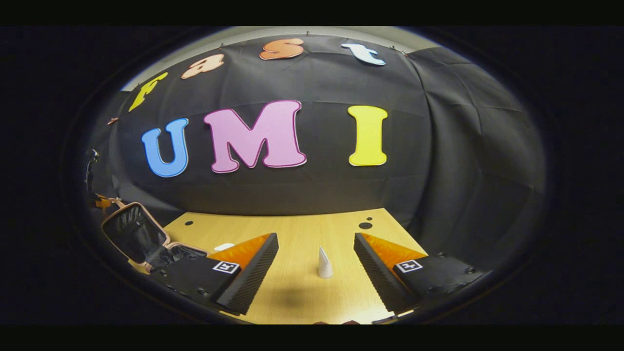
In this picture, how far from the camera is the table at [302, 229], in cm? Round it. Number only.
57

Is the separation between the surface at [394, 188] and the camera under 100 cm?
Yes

How far away from the viewer does the surface at [398, 257] sit, in cm? Round it. Number only.
8

Can you tell me whether the surface at [329, 146] or the surface at [266, 223] is closer to the camera?
surface at [329, 146]

I want to know how far the table at [302, 229] is from the surface at [329, 146]. Use cm. Round it. Number only.
37

How far is the surface at [398, 257] located from the surface at [266, 223], in cm? Round it. Number only.
60

distance camera the surface at [327, 85]
Use cm. Round it. Number only.
39

What's the depth of the surface at [366, 130] in this frame, in cm? Round it. Number only.
47

